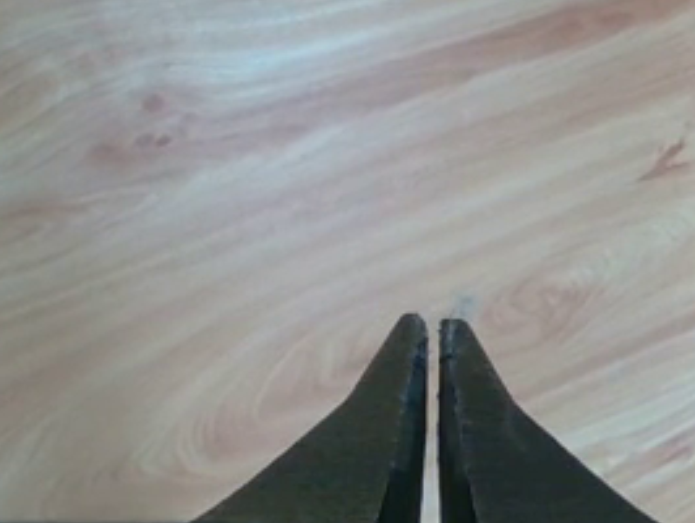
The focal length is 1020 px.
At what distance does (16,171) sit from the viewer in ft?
0.910

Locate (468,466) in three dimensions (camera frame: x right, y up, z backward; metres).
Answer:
(0.011, -0.018, -0.090)

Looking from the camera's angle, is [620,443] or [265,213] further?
[620,443]

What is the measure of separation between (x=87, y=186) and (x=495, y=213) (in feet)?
0.452

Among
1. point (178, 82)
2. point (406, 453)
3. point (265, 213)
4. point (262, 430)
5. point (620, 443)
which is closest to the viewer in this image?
point (406, 453)

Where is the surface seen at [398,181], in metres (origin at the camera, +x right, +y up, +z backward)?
(0.017, 0.026, -0.329)

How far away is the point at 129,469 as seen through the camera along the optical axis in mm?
329

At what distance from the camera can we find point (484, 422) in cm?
10.2

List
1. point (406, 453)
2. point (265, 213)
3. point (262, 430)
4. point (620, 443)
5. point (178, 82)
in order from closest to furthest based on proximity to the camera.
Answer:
point (406, 453)
point (178, 82)
point (265, 213)
point (262, 430)
point (620, 443)

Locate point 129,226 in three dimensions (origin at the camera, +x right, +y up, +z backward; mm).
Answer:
(-62, 10, -297)

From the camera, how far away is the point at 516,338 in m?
0.377

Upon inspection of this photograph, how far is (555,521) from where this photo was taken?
77 mm

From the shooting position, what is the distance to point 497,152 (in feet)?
1.118

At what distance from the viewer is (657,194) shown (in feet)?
1.244

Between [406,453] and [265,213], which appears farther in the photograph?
[265,213]

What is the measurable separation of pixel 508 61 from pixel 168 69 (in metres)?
0.111

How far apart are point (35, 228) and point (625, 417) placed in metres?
0.253

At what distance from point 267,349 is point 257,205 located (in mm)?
50

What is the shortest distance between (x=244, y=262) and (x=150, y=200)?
1.46 inches

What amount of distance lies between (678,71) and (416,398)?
28.6 cm

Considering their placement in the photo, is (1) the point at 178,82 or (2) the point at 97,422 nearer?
(1) the point at 178,82

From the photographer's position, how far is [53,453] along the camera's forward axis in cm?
31.6

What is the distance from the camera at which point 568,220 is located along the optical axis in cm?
36.5
